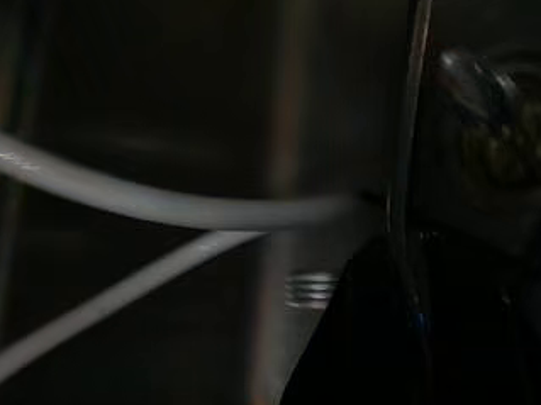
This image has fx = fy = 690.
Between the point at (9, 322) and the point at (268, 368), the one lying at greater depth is the point at (268, 368).
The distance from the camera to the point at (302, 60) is 439 mm.
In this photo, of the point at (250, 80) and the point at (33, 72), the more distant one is the point at (250, 80).
